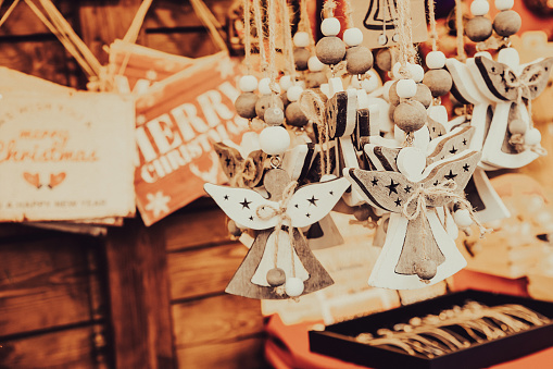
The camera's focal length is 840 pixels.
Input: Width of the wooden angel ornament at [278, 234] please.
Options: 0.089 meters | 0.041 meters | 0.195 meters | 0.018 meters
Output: 0.089 meters
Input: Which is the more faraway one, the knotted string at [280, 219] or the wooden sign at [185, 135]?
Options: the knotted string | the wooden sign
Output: the wooden sign
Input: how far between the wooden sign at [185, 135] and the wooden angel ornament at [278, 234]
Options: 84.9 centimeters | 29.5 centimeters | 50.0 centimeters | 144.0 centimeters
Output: 29.5 centimeters
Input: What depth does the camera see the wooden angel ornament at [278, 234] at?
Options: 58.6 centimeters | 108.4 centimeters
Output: 58.6 centimeters
